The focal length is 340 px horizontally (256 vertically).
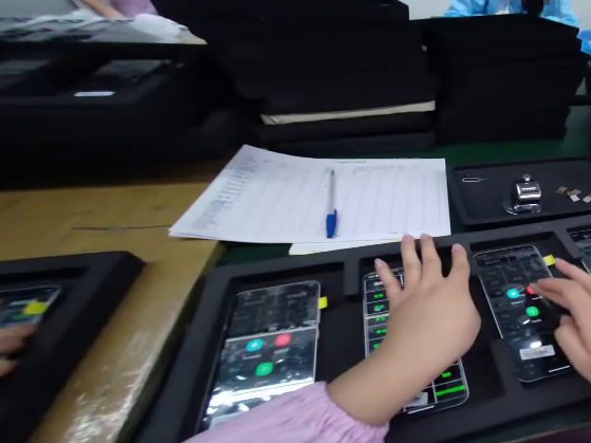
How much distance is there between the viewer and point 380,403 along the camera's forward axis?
0.722 feet

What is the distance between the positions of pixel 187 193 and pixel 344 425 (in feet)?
1.473

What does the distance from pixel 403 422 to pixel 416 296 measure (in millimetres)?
114

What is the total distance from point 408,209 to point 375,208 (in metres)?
0.043

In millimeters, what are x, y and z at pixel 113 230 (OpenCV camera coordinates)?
(-178, 10, 545)

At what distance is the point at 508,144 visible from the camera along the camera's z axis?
530 mm

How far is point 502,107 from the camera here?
1.603 ft

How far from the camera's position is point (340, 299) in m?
0.364

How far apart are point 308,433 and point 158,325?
0.229m

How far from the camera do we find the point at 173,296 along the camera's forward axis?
1.434 feet

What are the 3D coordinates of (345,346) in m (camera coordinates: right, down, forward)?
(0.040, 0.144, 0.331)

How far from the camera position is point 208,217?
19.70 inches

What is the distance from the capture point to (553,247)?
305 mm

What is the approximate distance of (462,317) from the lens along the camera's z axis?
0.813ft

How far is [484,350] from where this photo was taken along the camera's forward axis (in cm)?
26.5

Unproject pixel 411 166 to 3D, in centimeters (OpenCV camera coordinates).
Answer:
(15.5, -11.1, 51.9)
